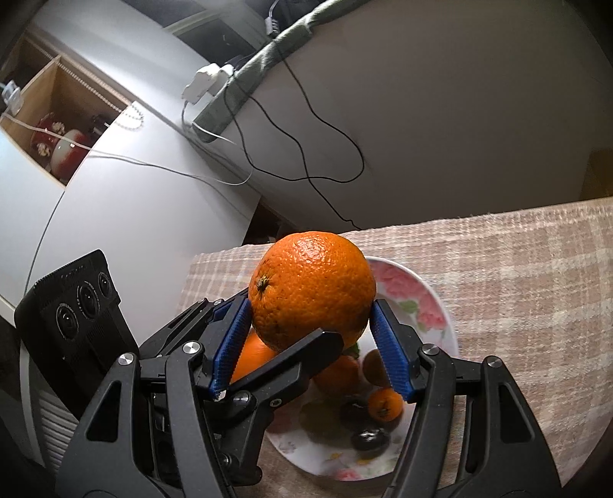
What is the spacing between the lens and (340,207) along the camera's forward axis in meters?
0.665

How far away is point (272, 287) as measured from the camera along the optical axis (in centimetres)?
10.5

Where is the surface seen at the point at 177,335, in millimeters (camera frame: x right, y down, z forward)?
(-93, 66, 139)

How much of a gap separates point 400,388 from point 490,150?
491mm

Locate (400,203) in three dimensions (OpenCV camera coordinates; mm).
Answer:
(242, -102, 582)

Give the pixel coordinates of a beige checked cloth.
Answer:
[517,290]

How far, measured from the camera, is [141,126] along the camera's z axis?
44.6cm

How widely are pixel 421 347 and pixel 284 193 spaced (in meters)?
0.637

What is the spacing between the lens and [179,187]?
1.758 feet

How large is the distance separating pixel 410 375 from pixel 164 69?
0.838m

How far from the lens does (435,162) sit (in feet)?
1.410

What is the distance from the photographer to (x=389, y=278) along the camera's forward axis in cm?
15.9

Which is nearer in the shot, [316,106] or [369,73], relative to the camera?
[369,73]

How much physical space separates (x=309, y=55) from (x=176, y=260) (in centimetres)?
52.8

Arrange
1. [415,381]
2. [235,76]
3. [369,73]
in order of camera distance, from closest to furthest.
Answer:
[415,381], [369,73], [235,76]

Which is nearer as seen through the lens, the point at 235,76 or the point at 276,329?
the point at 276,329

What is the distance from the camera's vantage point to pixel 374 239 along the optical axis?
220 millimetres

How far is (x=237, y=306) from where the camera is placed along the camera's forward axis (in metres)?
0.104
